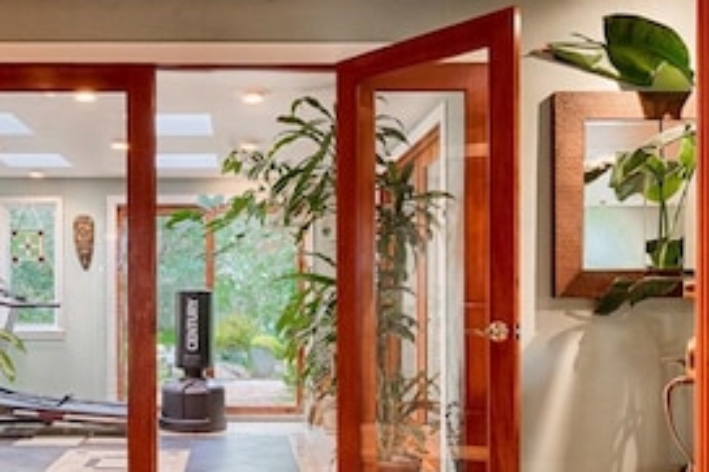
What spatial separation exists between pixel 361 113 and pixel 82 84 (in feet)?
4.25

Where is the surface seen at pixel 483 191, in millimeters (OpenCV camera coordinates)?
(488, -160, 3373)

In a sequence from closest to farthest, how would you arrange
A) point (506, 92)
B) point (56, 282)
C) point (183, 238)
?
point (506, 92) → point (56, 282) → point (183, 238)

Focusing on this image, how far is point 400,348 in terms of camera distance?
11.9 feet

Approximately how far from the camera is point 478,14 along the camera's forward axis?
3.89 meters

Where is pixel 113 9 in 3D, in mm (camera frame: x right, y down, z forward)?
(-1070, -987, 3651)

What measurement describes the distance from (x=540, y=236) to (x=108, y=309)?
247 cm

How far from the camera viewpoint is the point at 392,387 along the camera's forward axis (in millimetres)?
3617

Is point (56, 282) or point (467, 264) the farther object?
point (56, 282)

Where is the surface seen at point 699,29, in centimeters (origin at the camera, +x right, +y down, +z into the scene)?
(47, -28, 127)

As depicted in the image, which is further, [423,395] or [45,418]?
[45,418]

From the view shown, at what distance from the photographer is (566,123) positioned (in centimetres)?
388

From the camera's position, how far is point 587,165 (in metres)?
3.93

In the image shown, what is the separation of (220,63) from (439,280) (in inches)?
57.0

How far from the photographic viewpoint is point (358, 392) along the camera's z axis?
11.8ft

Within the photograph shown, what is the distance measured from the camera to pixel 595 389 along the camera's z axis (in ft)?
12.6

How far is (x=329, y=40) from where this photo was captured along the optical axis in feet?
12.4

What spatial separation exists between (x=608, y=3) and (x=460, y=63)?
0.91m

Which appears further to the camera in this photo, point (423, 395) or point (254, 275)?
point (254, 275)

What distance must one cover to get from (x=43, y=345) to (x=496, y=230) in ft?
8.39

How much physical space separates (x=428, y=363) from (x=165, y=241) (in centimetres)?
591

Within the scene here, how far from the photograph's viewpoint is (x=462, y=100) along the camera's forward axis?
347 centimetres

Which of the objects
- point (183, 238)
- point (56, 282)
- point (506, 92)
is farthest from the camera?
point (183, 238)
